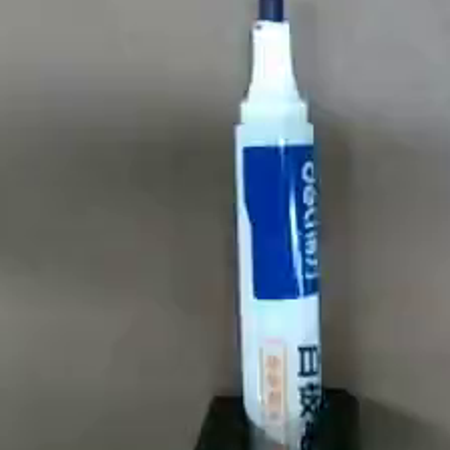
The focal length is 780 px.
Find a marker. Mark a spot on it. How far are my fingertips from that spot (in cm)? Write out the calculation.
Where the fingertips would meet: pixel (289, 430), depth: about 15.6 cm
Marker: pixel (278, 185), depth: about 13.8 cm
Ahead = object depth - fingertip depth = 13.8 - 15.6 = -1.8 cm
Right of the fingertips: about -0.1 cm
Down from the fingertips: about -5.0 cm
Distance = sqrt(ahead^2 + right^2 + down^2) = sqrt((-1.8)^2 + (-0.1)^2 + (-5.0)^2) = 5.3 cm
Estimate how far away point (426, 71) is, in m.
0.151
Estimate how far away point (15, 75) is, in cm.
15.4
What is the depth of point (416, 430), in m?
0.155
